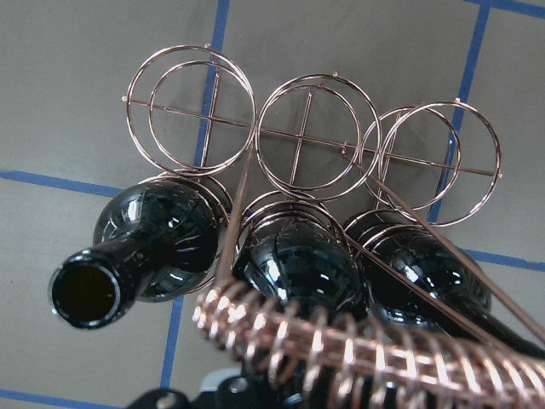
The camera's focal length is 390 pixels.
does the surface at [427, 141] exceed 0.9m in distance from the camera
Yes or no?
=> No
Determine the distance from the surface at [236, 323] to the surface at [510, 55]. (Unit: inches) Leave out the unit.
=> 15.6
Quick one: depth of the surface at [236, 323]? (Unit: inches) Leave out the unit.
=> 3.7
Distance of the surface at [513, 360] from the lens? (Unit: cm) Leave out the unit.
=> 9.6
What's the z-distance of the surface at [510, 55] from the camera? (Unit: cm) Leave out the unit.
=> 37.0
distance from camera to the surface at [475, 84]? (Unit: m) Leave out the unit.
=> 0.374
